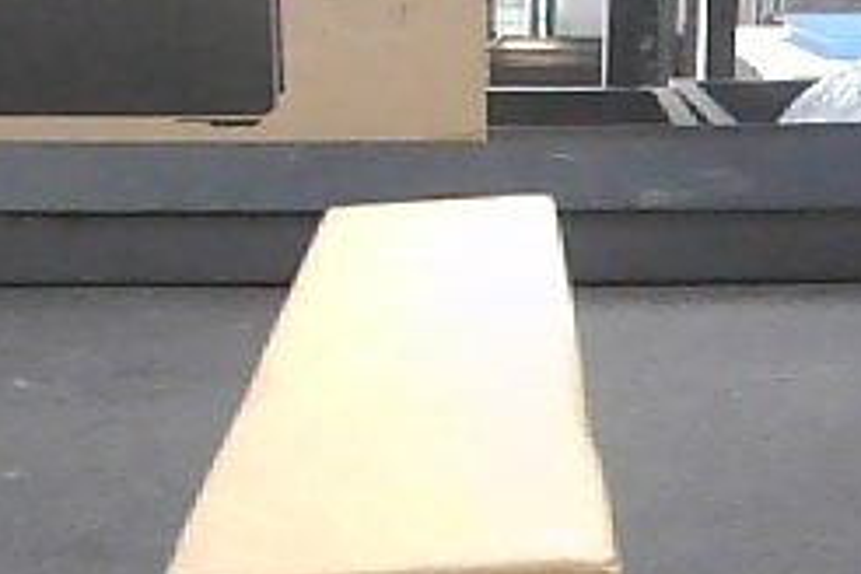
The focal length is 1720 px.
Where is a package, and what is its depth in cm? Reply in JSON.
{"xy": [393, 533], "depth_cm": 20.9}
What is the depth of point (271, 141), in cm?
90.3
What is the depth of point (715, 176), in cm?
92.0
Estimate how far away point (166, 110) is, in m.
0.919
